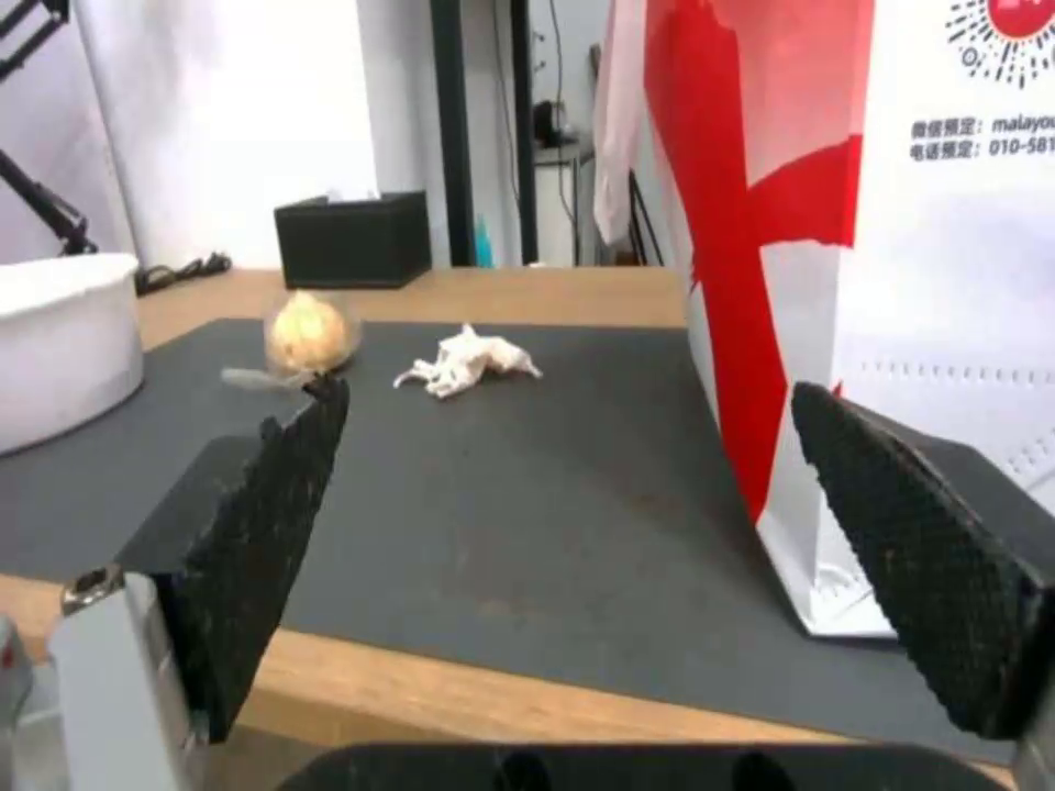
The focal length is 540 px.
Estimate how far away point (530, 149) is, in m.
1.500
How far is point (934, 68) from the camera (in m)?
0.191
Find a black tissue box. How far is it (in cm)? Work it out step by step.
Location: (346, 243)
Endpoints: (281, 246), (429, 238)
Size in pixels = sqrt((429 - 281)^2 + (246 - 238)^2) = 148 px
True size: about 22.6 cm
Distance from the camera = focal length * true size / size in pixels = 540 * 22.6 / 148 = 82.5 cm
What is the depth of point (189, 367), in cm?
58.9
